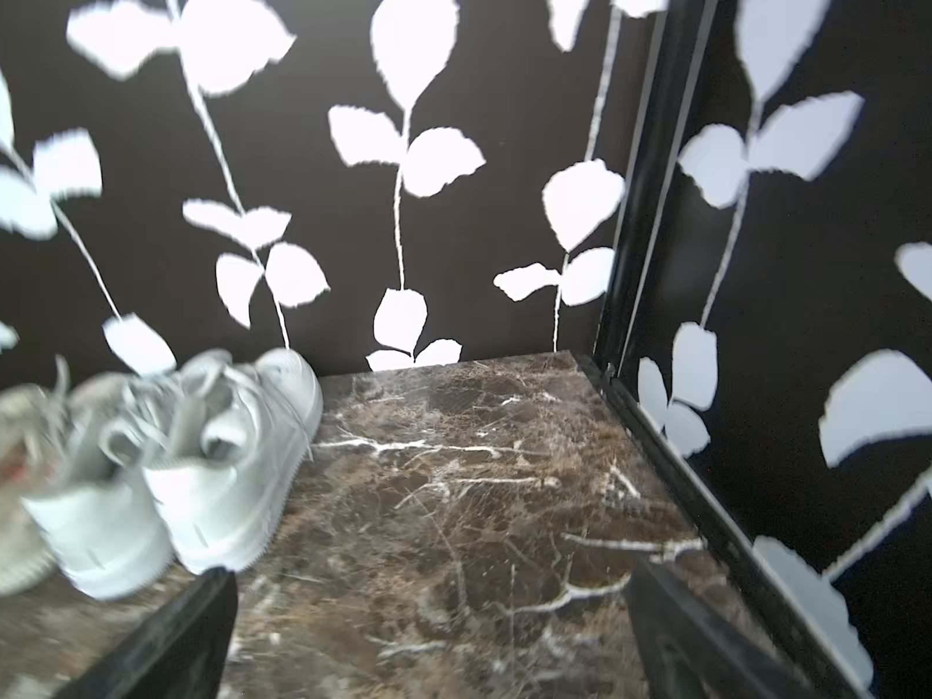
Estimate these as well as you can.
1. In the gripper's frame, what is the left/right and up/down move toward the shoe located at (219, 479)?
Left by 0.16 meters / down by 0.13 meters
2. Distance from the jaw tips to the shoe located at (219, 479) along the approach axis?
Approximately 0.17 meters
